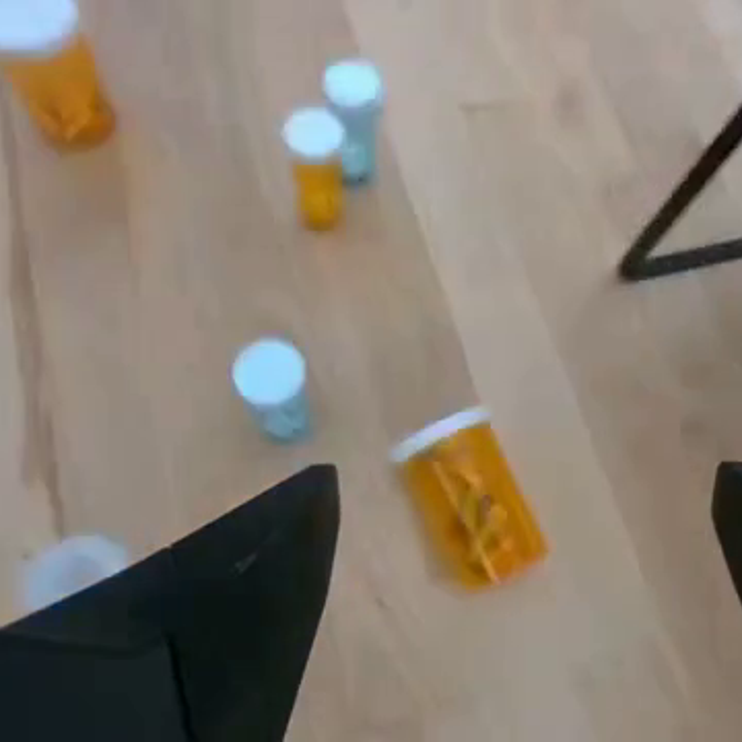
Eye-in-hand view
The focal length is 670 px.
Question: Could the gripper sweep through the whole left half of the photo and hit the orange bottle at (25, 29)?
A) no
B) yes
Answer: B

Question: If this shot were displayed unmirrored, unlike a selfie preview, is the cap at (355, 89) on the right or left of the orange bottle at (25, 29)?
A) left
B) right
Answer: B

